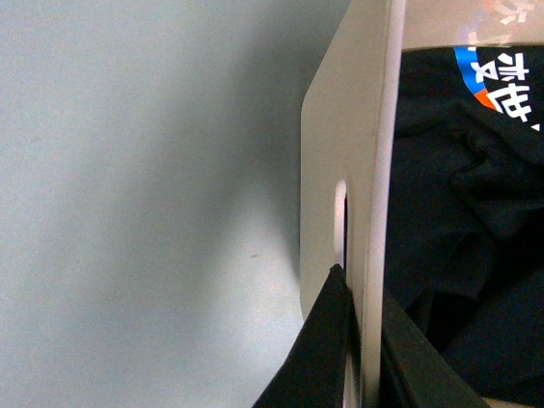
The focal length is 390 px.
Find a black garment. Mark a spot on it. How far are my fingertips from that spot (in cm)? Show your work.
Where the fingertips would meet: pixel (347, 276), depth: about 10.2 cm
Black garment: pixel (503, 244), depth: about 28.0 cm
Forward = object depth - fingertip depth = 28.0 - 10.2 = 17.8 cm
Right of the fingertips: about 13.2 cm
Down from the fingertips: about 1.0 cm
Total distance = sqrt(forward^2 + right^2 + down^2) = sqrt(17.8^2 + 13.2^2 + 1.0^2) = 22.2 cm
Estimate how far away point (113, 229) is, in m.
0.33
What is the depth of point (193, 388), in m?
0.34
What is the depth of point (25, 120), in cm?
31.3
